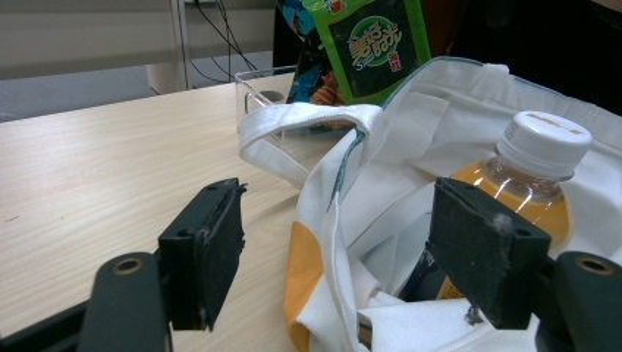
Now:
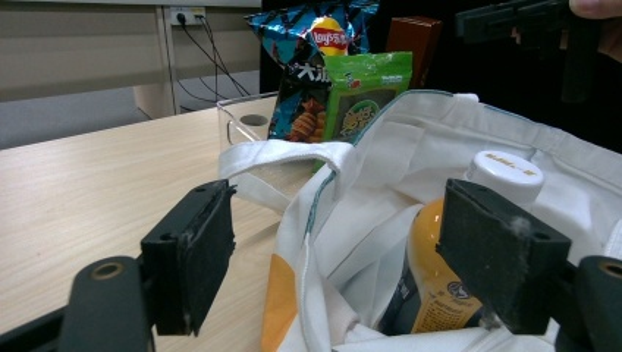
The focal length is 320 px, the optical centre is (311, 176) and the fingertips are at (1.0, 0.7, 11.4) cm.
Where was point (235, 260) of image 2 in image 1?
[253, 230]
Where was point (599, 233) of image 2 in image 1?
out of view
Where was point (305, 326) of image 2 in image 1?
[336, 286]
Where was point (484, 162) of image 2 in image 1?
[527, 120]
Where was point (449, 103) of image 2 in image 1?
[478, 73]
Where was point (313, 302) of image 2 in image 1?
[340, 266]
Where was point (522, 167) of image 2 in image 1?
[568, 127]
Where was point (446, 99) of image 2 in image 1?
[475, 68]
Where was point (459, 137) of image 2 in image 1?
[486, 110]
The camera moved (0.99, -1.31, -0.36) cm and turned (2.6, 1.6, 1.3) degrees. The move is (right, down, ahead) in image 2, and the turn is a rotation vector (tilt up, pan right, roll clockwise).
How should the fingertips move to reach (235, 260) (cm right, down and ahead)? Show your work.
Same point in image 1: (253, 230)
Lens distortion: small
Corrected for the turn = (253, 230) rotated by (-2.6, -1.6, -1.3) degrees = (245, 247)
Shift in y = 247 - 260 = -13 px
Pixels from centre = 247 - 176 = 71 px
Depth = (focal length × move down - pixels from centre × move ahead) / shift = (320 × (-1.31) - 71 × (-0.36)) / (-13) = (-419.2 - (-25.56)) / (-13) = -393.64 / (-13) = 30.3 cm
Right of the camera = (x - centre x) × depth / focal length = (235 - 311) × 30.3 / 320 = -7.2 cm
Down from the camera = (y - centre y) × depth / focal length = (260 - 176) × 30.3 / 320 = 8.0 cm
From the fingertips = (right, down, depth) - fingertips = (-7.2, 8.0, 30.3) - (1.0, 0.7, 11.4) = (-8.2, 7.3, 18.9) cm
Is that point where the fingertips would close? no
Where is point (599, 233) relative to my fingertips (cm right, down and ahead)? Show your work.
Same point in image 1: out of view, so can't triangulate
Depth ≈ 25.7 cm
Right of the camera ≈ 23.4 cm
Down from the camera ≈ 4.7 cm
From the fingertips = (right, down, depth) - fingertips = (23.4, 4.7, 25.7) - (1.0, 0.7, 11.4) = (22.4, 4.0, 14.3) cm
Is that point where the fingertips would close? no
